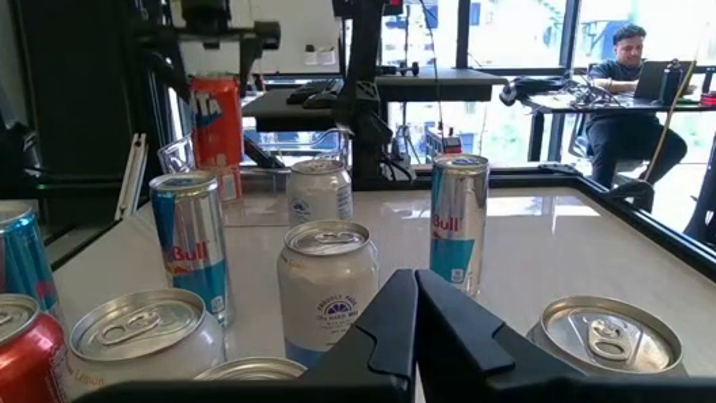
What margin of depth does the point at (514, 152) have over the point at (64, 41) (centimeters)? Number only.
197.9
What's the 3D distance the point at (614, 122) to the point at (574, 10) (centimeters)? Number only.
119.0
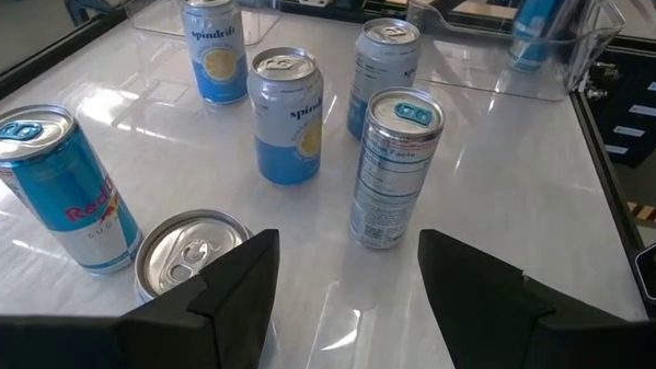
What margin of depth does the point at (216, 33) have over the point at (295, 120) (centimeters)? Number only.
8.2
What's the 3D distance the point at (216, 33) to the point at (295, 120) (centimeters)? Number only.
16.7
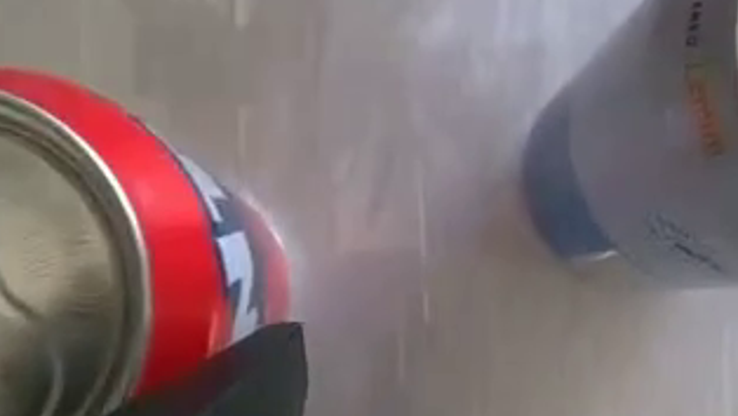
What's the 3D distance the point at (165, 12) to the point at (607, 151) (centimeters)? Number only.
14.2
